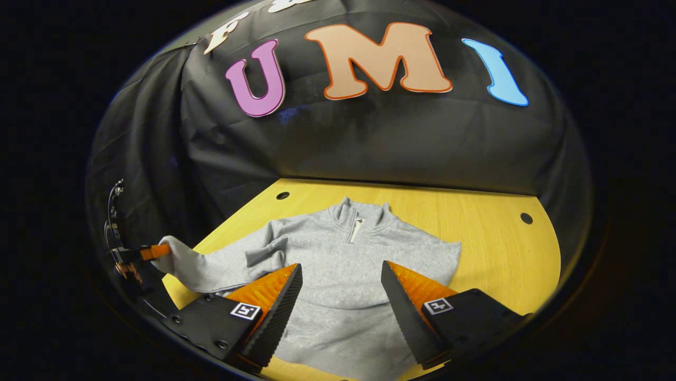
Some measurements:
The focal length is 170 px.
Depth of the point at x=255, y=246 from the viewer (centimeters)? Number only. 37.0
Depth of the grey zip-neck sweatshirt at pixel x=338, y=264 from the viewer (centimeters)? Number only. 31.7
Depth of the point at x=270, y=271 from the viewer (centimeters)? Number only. 30.3
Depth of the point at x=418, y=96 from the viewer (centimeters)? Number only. 35.1
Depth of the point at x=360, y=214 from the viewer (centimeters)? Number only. 46.0
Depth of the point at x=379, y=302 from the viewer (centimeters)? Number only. 20.5
